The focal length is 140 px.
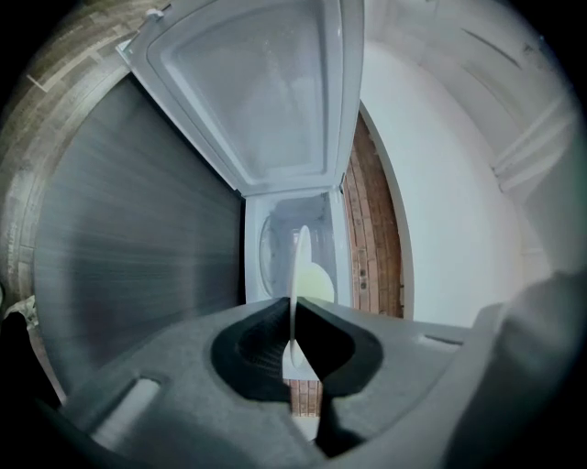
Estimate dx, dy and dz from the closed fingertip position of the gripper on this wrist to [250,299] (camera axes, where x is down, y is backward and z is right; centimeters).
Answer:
(10.0, -18.6, -10.7)

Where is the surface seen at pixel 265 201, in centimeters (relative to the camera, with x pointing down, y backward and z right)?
(-8.2, -34.1, -7.0)

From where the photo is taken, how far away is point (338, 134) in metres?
0.173

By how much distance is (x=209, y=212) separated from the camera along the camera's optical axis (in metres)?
0.229

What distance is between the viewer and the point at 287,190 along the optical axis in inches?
12.46

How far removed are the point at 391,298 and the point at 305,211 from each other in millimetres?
699

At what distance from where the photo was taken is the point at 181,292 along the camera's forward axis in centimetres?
15.3

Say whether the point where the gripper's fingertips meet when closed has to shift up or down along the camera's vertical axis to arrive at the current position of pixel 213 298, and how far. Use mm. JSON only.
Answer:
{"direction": "down", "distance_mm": 64}

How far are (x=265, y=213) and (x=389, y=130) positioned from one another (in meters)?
1.026

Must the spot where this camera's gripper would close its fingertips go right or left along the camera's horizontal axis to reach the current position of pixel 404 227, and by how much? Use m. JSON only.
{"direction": "right", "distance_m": 0.578}

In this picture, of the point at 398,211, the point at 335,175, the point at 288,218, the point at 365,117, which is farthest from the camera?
the point at 365,117

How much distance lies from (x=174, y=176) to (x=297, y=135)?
0.188m

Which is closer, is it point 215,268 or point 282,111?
point 282,111

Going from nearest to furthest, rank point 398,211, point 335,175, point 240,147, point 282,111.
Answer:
point 282,111 → point 240,147 → point 335,175 → point 398,211

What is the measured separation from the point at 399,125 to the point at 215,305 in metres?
1.360

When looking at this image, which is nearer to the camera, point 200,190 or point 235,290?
point 200,190

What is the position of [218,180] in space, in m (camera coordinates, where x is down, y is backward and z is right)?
(-0.107, -0.253, -0.152)

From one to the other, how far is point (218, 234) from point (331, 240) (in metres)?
0.237

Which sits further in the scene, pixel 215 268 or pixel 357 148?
pixel 357 148

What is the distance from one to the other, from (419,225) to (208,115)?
897 millimetres

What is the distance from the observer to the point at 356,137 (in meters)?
0.862

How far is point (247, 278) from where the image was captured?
302 millimetres

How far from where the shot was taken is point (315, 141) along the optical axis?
191 millimetres

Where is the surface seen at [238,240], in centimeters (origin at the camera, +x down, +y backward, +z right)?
(1.7, -32.0, -13.3)

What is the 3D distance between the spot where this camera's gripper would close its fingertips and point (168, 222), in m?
0.188

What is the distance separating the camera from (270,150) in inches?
8.19

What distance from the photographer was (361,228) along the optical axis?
29.55 inches
